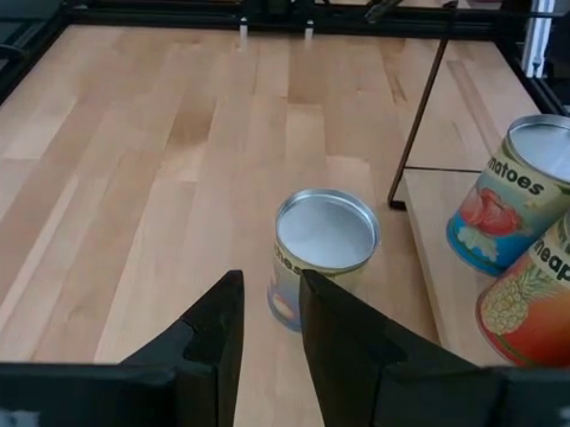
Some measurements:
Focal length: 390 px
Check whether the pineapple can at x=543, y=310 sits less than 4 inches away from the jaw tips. No
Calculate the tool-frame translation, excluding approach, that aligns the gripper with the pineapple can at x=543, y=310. Right by 6.4 inches, down by 2.6 inches
